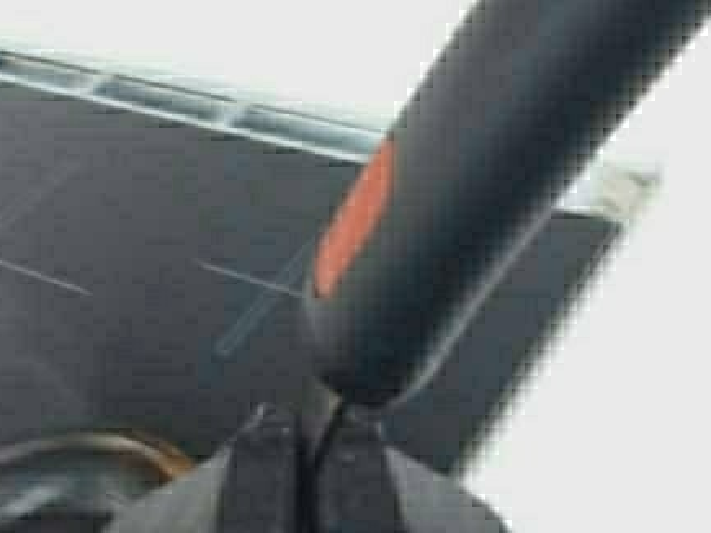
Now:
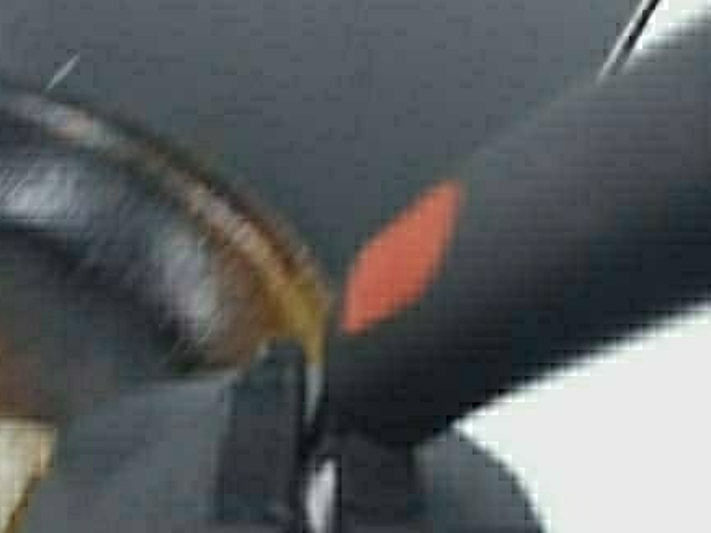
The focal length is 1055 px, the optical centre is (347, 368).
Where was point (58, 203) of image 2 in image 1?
out of view
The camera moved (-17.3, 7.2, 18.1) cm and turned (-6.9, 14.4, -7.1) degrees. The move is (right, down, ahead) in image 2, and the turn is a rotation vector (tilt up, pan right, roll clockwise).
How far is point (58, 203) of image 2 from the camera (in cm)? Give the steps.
In image 1: out of view, so can't triangulate
Depth by eye ≈ 30.2 cm
